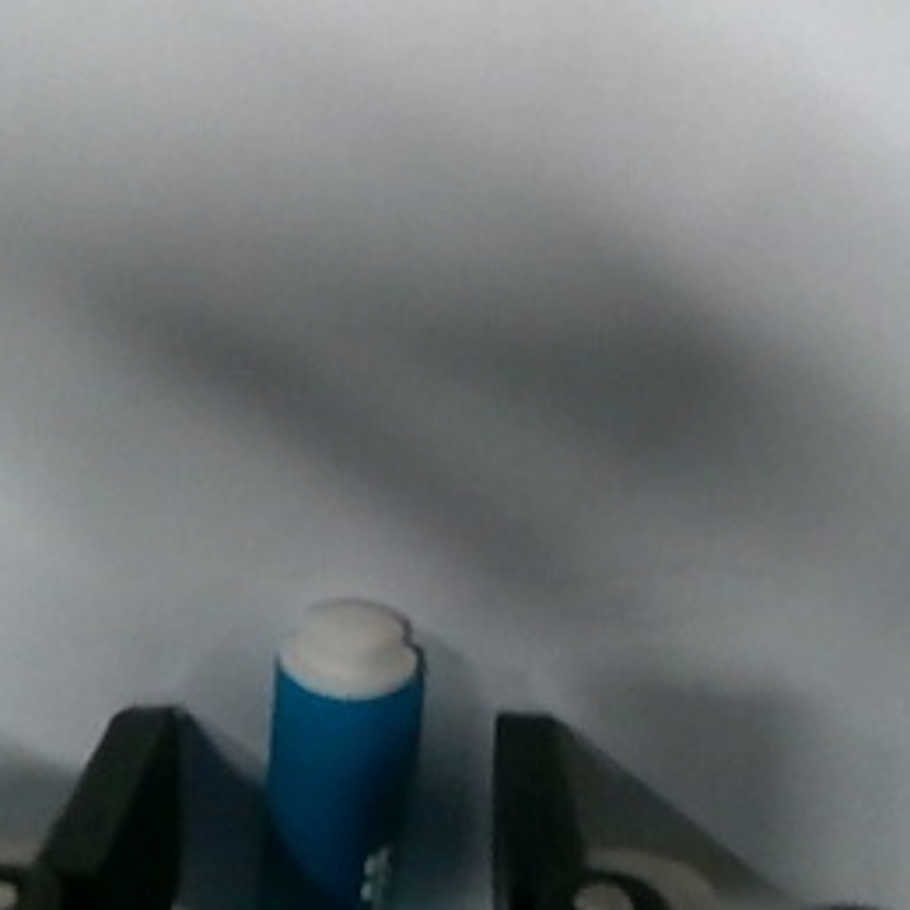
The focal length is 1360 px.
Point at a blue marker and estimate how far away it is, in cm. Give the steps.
Position in the image: (348, 670)
Endpoints: (265, 867), (391, 879)
Size in the image = √((391 - 265)² + (879 - 867)²) = 127 px
Real size ≈ 1.4 cm
Depth = focal length · real size / size in the image = 1360 · 1.4 / 127 = 15.0 cm
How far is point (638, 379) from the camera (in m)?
0.15
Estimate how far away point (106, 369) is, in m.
0.15
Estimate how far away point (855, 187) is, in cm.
14.6
